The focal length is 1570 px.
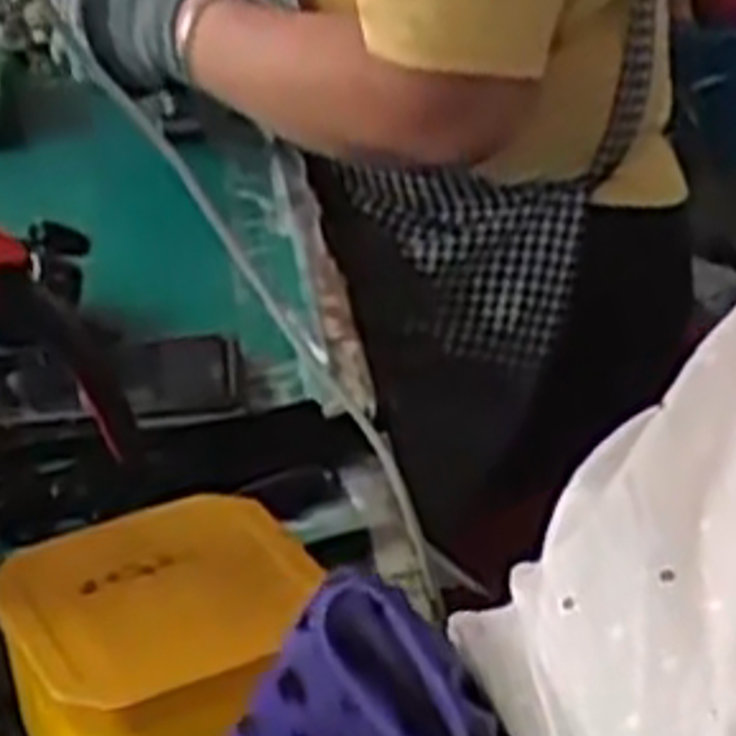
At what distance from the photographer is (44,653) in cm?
47.9

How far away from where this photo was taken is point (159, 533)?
544mm

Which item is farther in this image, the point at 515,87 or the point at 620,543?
the point at 515,87

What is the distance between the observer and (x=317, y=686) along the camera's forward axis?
331 mm

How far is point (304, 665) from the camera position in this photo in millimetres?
334

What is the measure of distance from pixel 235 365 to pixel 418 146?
26.1cm

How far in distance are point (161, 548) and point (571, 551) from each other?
26.1cm

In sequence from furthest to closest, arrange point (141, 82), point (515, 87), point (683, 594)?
1. point (141, 82)
2. point (515, 87)
3. point (683, 594)

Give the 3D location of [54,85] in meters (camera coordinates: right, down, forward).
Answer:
(-0.245, -0.219, 1.259)

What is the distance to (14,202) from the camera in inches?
42.20

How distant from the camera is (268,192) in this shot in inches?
40.91

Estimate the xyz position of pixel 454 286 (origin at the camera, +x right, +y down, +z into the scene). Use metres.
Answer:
(0.059, -0.054, 1.081)

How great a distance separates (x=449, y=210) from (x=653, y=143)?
0.511 ft

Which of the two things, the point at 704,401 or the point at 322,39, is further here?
the point at 322,39

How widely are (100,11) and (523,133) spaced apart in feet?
1.010

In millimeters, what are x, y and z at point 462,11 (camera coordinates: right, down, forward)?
(54, -202, 923)

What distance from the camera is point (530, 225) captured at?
1084 mm

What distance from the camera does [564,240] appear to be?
3.565ft

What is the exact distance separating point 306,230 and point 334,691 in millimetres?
671

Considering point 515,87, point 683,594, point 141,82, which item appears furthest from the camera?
point 141,82

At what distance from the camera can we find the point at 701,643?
0.283 metres

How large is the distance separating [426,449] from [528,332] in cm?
10.7
